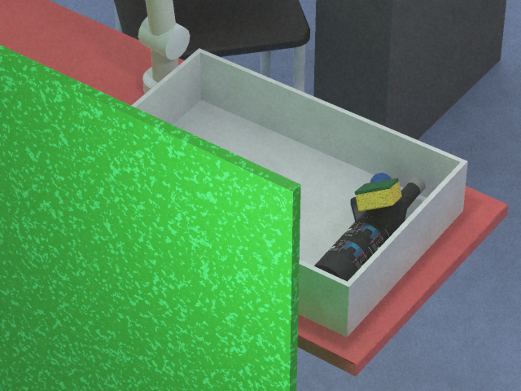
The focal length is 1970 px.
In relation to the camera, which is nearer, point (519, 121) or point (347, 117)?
point (347, 117)

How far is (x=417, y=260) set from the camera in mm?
3536

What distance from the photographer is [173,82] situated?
3765 mm

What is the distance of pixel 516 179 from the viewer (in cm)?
500.1

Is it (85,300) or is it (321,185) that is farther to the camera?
(321,185)

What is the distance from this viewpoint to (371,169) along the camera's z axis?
12.164 ft

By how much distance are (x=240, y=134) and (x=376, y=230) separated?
1.456 ft

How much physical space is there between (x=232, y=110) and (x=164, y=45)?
189 mm

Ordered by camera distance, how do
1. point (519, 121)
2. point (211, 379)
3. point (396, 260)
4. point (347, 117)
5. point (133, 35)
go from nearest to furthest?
point (211, 379)
point (396, 260)
point (347, 117)
point (133, 35)
point (519, 121)

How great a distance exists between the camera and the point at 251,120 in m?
3.830

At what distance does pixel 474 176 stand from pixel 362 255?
161.7 cm

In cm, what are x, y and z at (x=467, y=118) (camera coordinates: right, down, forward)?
(54.7, -20.3, 518.7)

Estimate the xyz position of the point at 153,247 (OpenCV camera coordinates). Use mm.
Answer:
(-170, 82, 3130)

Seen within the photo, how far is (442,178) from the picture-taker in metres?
3.611

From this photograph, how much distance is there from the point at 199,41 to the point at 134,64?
71.3 cm

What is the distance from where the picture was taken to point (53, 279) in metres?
3.357

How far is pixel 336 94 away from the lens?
4955 millimetres
